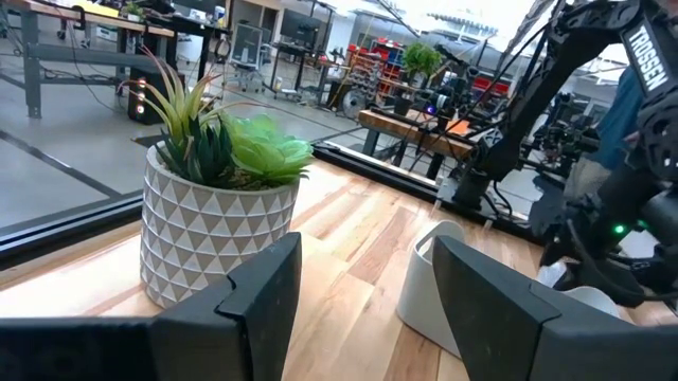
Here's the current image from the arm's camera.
From where the picture was taken, the point at (307, 38) is about 4.4 m away.
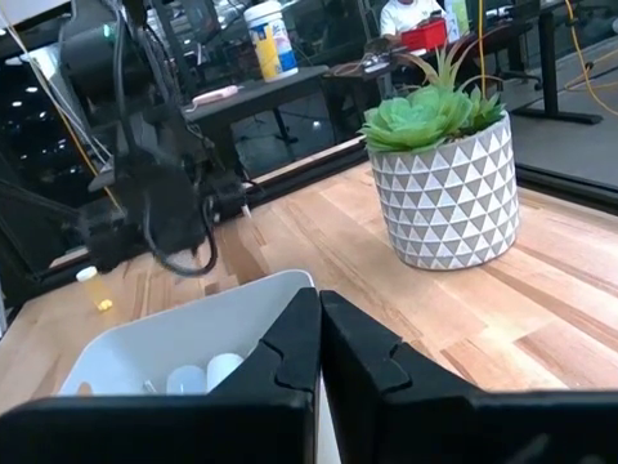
From where the picture was taken, the point at (429, 25) is about 2.6 m away.
